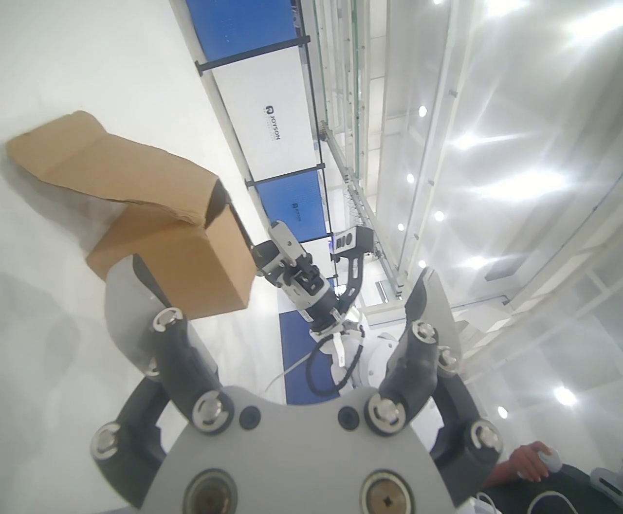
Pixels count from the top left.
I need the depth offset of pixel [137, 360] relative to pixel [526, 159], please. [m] -3.54 m.
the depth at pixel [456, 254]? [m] 5.73 m.
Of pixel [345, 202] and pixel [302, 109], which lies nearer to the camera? Pixel [302, 109].
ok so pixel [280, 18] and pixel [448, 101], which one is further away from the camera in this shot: Pixel [448, 101].
